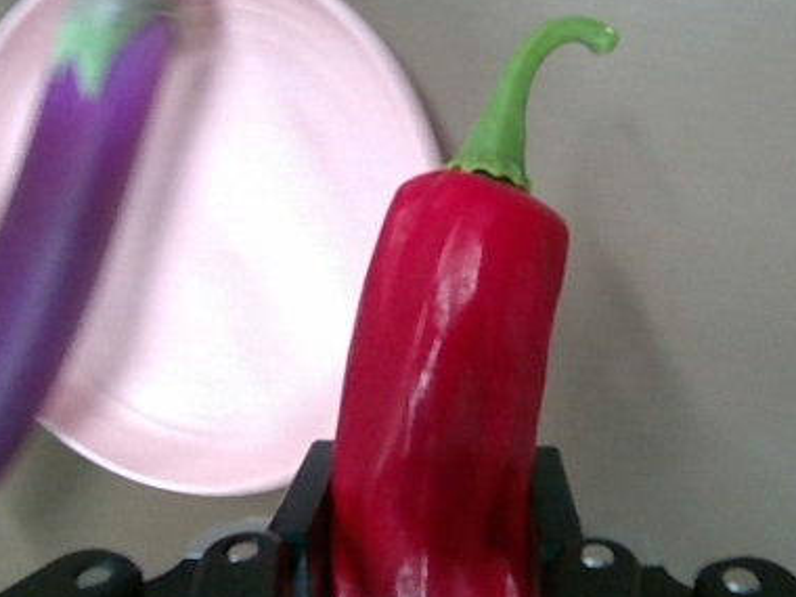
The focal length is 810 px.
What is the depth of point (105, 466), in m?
0.30
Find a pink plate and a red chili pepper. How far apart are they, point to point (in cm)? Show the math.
Pink plate: at (197, 384), depth ~ 31.2 cm
Red chili pepper: at (449, 346), depth ~ 13.6 cm
Gap in the image plane ~ 11.4 cm
Depth gap = 31.2 - 13.6 = 17.6 cm
Total distance = sqrt(gap in the image plane**2 + depth gap**2) = sqrt(11.4**2 + 17.6**2) = 21.0 cm
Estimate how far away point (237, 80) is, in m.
0.30
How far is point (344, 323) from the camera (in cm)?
29.6
